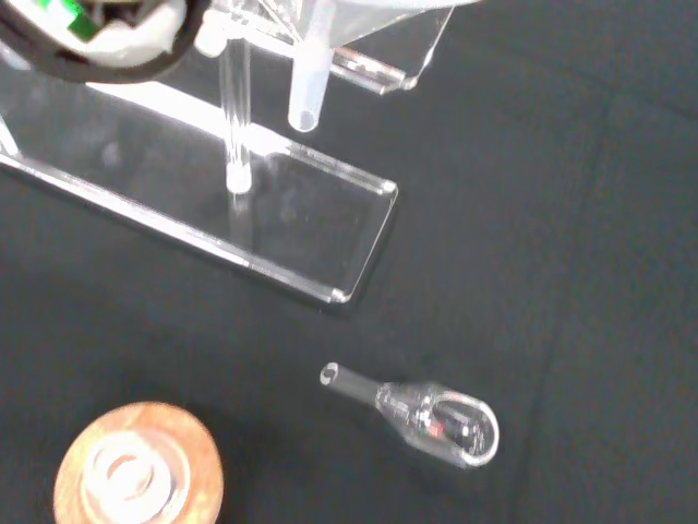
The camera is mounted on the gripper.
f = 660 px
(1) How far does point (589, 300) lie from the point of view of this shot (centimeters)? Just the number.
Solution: 44.6
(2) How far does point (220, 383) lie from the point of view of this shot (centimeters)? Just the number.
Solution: 38.5
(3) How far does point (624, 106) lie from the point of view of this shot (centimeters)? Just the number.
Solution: 53.3
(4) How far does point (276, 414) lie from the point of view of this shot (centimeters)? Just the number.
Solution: 38.2
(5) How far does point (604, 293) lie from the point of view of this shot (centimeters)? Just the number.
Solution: 45.0
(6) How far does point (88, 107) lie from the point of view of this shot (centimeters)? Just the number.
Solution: 46.0
